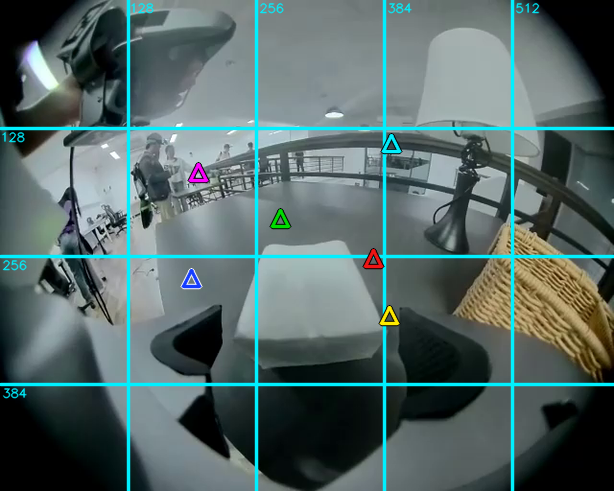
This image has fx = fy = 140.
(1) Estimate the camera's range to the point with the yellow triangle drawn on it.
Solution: About 0.131 metres.
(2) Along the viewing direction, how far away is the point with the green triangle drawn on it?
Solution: About 0.387 metres.
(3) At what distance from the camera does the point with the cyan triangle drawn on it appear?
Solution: About 0.591 metres.
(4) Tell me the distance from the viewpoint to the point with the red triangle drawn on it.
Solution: About 0.216 metres.
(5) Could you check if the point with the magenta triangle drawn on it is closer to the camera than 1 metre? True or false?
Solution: False.
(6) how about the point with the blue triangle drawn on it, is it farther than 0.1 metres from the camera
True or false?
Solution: True.
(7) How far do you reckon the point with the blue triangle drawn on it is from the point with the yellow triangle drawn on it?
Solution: About 0.285 metres.
